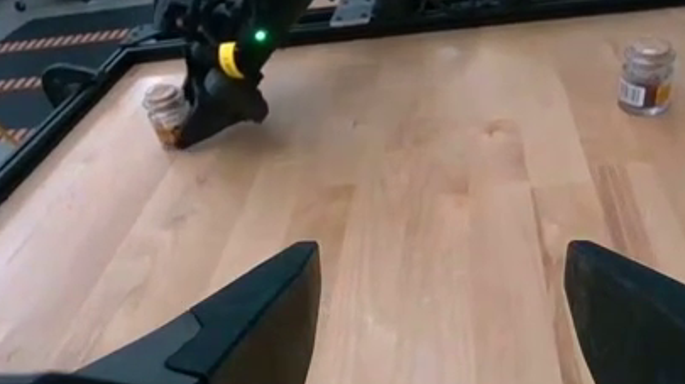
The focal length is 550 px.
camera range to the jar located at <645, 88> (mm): 462
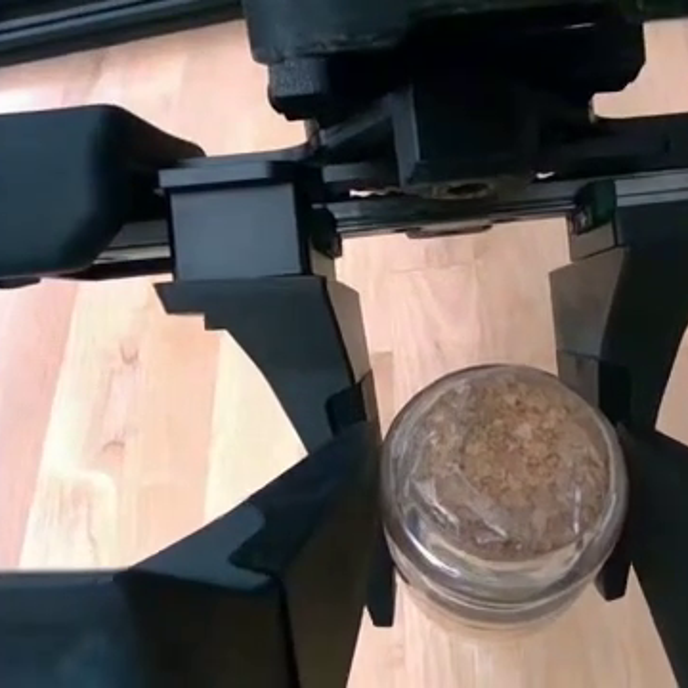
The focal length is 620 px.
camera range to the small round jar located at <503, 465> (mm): 92
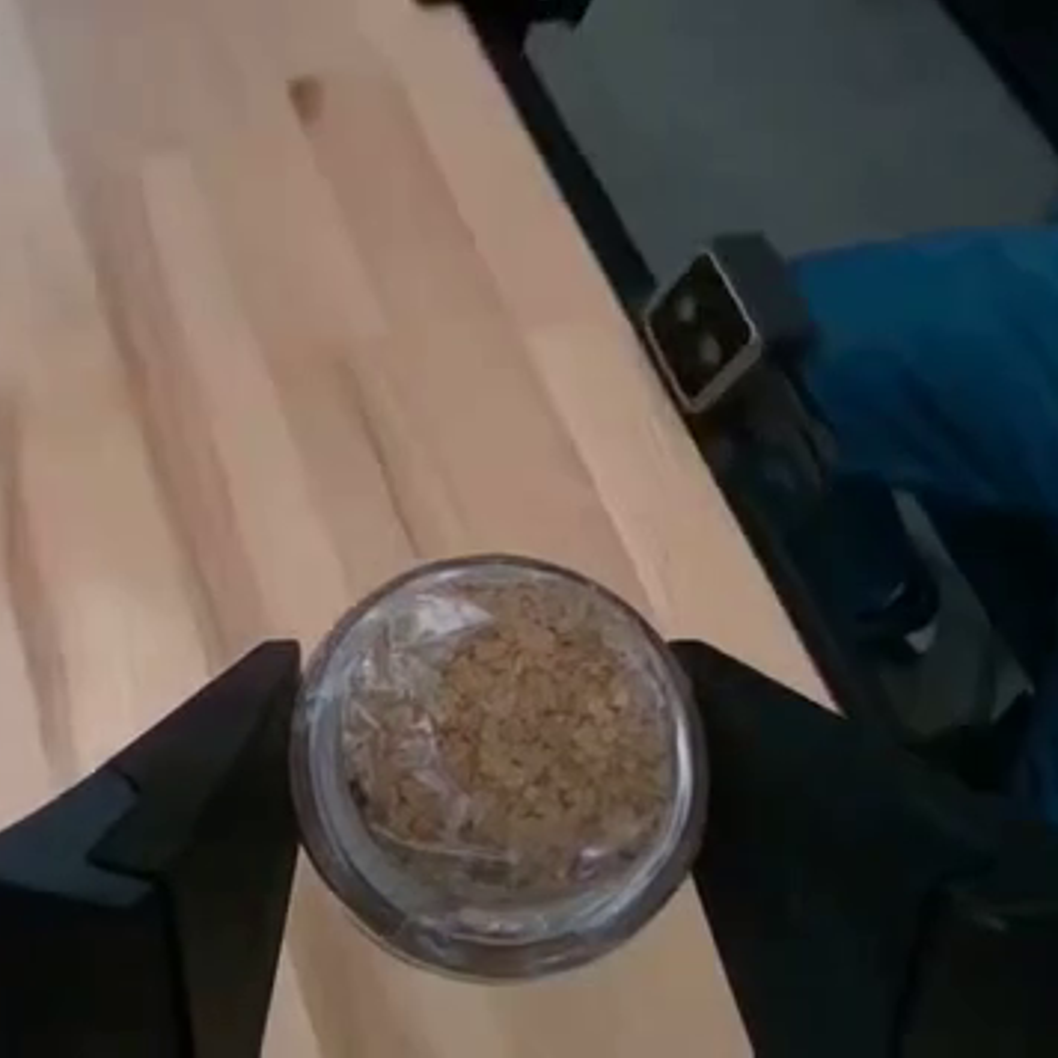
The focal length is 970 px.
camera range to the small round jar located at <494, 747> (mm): 86
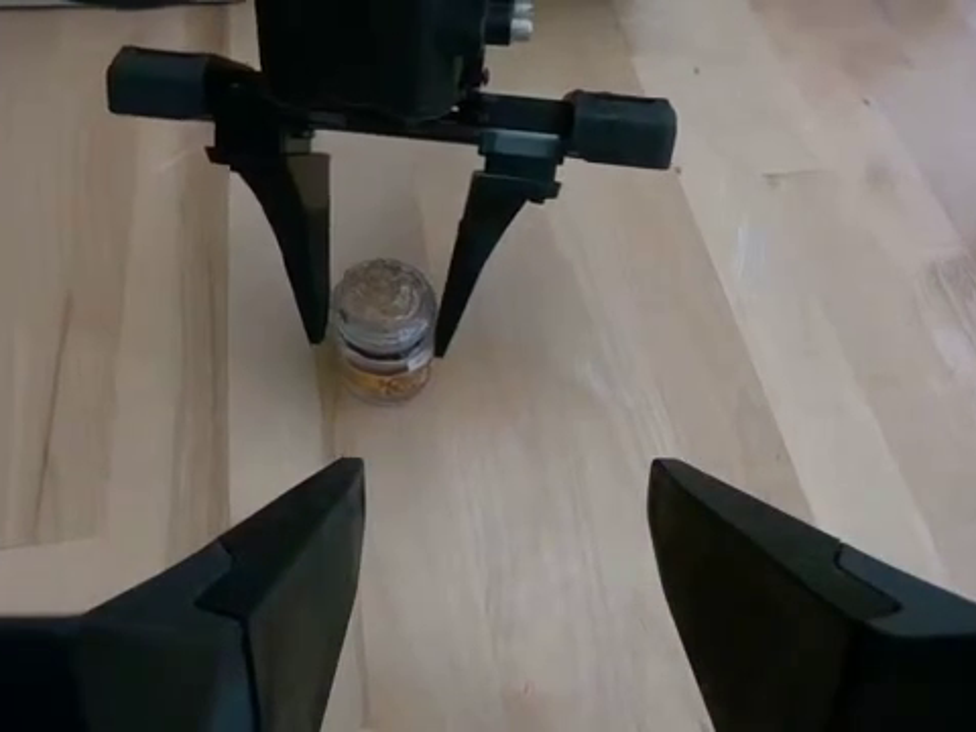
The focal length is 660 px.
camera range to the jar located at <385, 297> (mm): 237
